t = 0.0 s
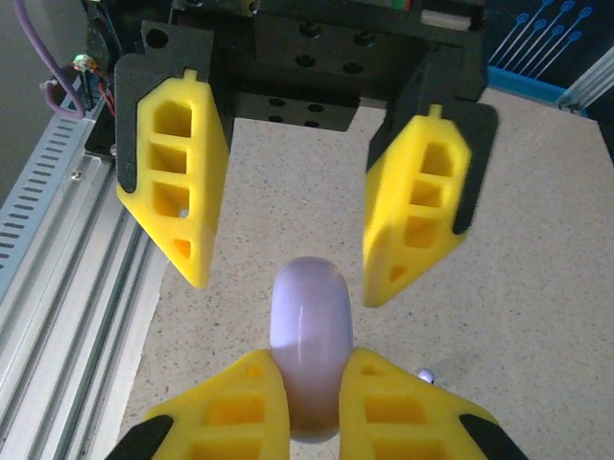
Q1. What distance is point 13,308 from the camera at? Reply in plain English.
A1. It's 34.0 centimeters away.

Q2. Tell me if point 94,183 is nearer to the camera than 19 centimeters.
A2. No

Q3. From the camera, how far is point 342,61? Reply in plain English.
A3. Roughly 12.1 centimeters from the viewpoint.

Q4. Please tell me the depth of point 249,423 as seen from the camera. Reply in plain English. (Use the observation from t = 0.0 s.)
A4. Roughly 7.0 centimeters from the viewpoint.

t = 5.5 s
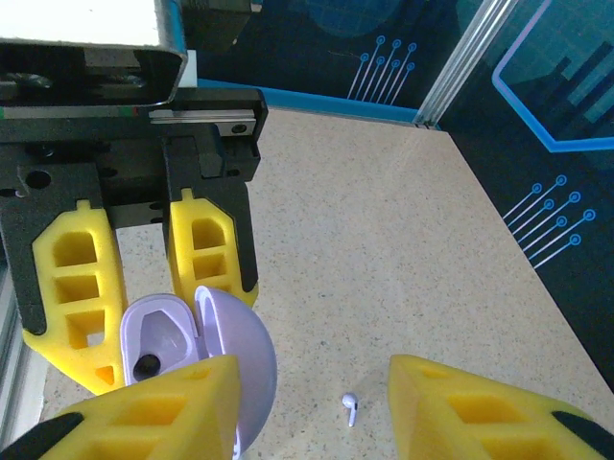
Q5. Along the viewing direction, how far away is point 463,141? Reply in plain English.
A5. Maybe 81.5 centimeters.

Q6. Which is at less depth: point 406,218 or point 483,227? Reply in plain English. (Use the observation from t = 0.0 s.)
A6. Point 406,218 is in front.

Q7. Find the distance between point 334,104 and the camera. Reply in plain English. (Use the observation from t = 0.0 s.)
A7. Close to 14.3 centimeters.

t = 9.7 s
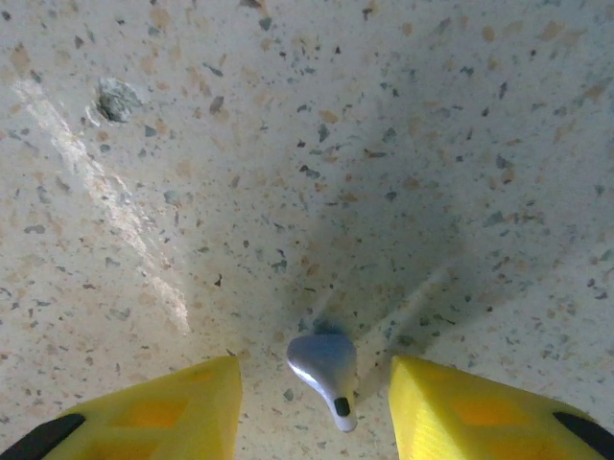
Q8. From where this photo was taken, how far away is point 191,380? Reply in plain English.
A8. Somewhere near 7.6 centimeters.

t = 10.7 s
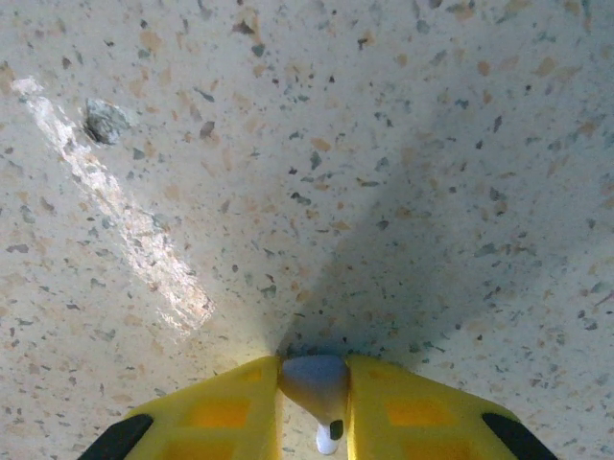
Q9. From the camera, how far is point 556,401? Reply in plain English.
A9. Roughly 9.4 centimeters from the viewpoint.

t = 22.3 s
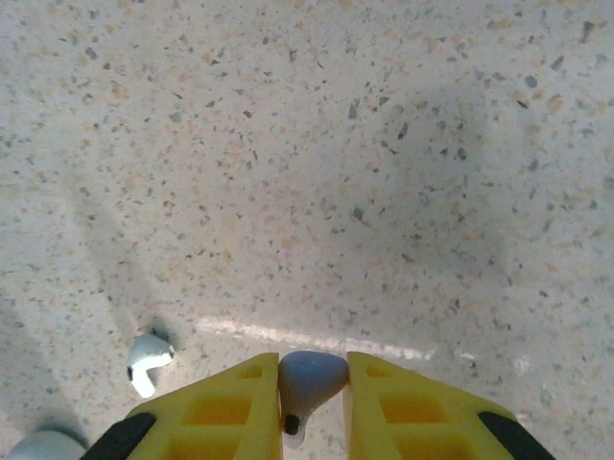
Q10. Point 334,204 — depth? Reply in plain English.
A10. Approximately 12.2 centimeters.

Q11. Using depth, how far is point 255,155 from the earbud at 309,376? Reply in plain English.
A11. 7.5 centimeters or so.

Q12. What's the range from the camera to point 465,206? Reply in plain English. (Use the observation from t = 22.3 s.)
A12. Roughly 11.1 centimeters.

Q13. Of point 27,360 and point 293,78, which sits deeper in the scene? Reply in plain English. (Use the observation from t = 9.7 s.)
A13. Point 27,360 lies farther out.

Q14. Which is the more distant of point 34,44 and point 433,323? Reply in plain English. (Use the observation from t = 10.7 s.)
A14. Farther: point 433,323

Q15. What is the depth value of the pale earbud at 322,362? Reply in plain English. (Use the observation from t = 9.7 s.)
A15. 8.4 centimeters from the camera.

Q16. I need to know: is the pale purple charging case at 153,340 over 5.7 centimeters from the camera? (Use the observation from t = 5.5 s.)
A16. Yes

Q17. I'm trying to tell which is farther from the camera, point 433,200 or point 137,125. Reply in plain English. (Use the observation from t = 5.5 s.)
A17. My answer is point 433,200.

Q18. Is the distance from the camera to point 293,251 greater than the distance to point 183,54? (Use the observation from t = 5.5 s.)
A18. Yes

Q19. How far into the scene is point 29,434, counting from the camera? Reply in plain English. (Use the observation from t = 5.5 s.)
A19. Around 5.8 centimeters.

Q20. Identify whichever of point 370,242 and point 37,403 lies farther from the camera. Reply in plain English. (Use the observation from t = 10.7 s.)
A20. Point 37,403.

